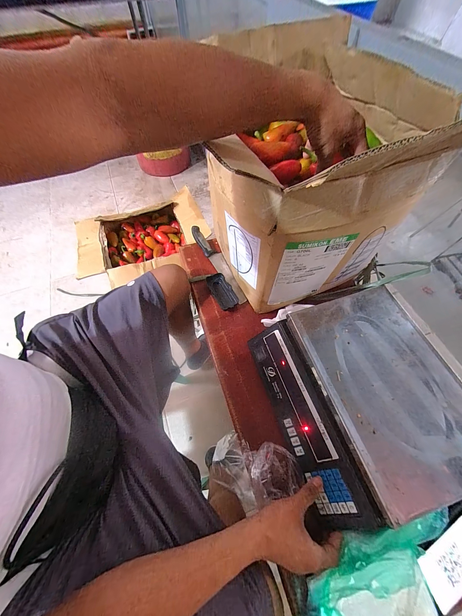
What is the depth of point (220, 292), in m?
0.588
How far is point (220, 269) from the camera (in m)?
0.630
